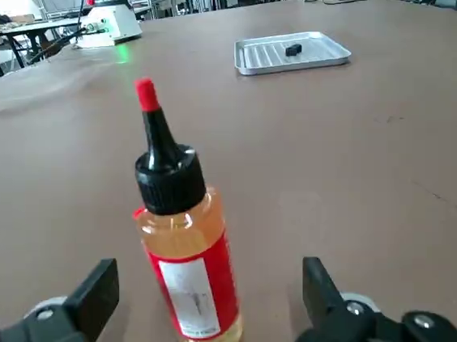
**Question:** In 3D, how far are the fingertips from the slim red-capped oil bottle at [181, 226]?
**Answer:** roughly 0.057 meters

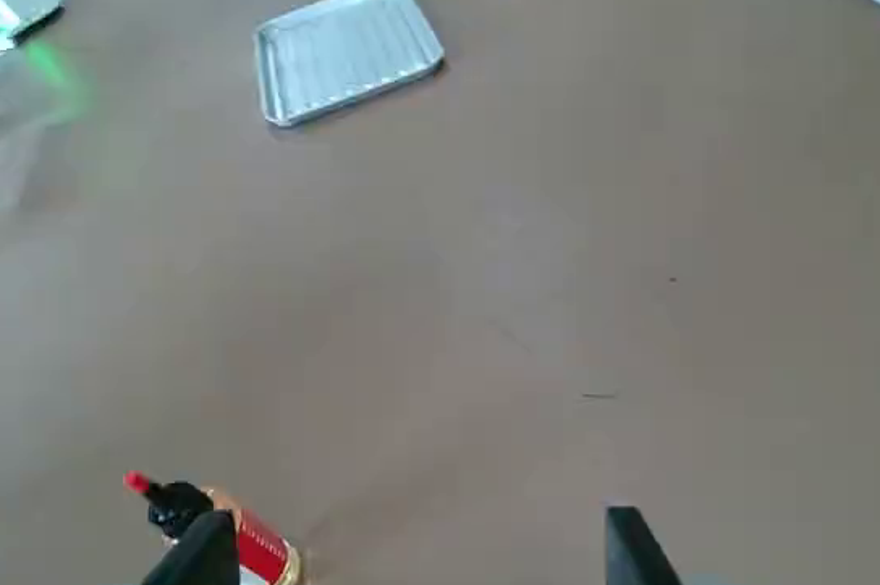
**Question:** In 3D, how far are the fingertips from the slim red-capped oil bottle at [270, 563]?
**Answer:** roughly 0.196 meters

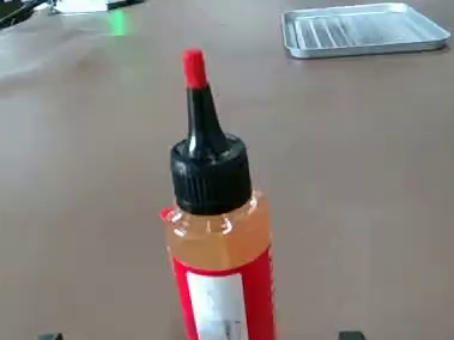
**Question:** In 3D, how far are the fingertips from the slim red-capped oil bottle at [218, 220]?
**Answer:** roughly 0.049 meters

